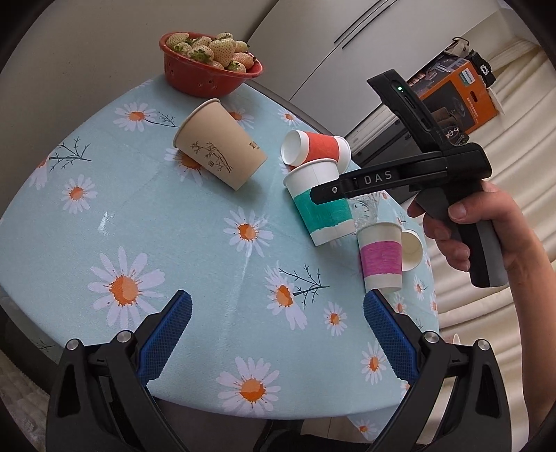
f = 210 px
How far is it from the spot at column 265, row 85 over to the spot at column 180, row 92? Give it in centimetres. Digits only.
132.3
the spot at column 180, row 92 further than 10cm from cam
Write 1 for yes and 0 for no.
1
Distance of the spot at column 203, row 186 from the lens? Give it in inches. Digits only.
8.5
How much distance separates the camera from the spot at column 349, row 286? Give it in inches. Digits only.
10.9
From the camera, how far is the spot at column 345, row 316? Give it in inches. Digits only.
9.8
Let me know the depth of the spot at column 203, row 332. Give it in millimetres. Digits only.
154
